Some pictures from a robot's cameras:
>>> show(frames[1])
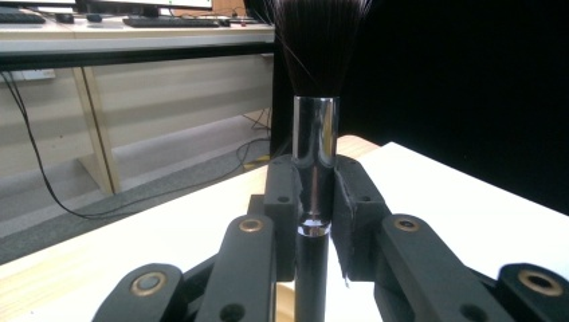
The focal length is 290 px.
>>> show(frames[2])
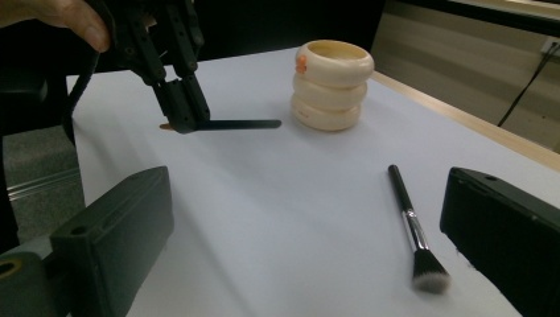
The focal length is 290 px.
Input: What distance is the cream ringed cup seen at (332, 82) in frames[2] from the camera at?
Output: 34.9 cm
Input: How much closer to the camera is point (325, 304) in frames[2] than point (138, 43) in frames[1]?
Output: 69.8 cm
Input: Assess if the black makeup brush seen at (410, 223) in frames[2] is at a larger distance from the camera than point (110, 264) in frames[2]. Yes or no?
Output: Yes
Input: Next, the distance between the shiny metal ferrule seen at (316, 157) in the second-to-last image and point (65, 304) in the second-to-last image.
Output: 28.9 cm
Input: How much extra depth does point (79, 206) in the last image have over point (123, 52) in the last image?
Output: 95.7 cm
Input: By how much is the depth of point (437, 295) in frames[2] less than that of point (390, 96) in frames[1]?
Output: 89.5 cm
